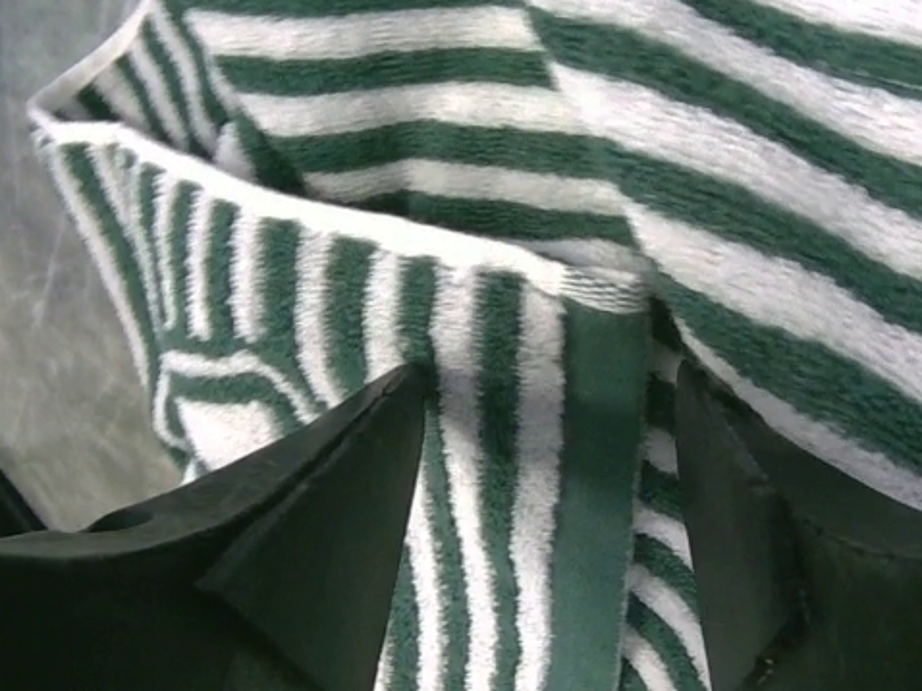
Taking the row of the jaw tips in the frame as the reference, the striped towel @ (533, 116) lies above it.
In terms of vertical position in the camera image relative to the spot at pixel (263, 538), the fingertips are further up.
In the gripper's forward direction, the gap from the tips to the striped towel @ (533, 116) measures 44mm.
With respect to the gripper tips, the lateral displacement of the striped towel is 3mm to the left.
